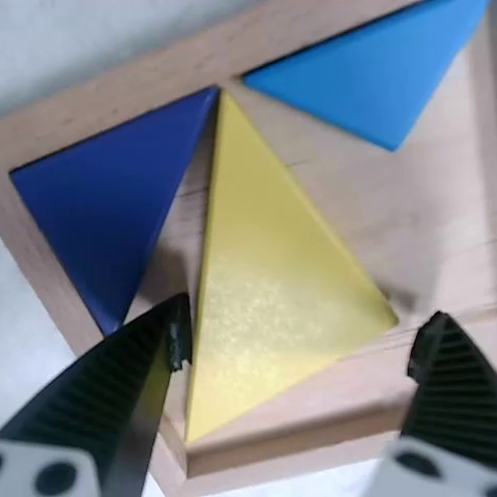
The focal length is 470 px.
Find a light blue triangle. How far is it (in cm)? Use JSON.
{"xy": [377, 62], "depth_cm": 9.4}
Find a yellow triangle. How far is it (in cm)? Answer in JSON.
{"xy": [273, 280], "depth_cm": 11.9}
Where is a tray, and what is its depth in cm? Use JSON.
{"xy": [129, 87], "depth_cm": 10.1}
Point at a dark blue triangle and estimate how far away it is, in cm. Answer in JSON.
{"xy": [104, 208], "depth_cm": 11.2}
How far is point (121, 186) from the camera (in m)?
0.110
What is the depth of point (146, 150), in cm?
10.6
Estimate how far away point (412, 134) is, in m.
0.107
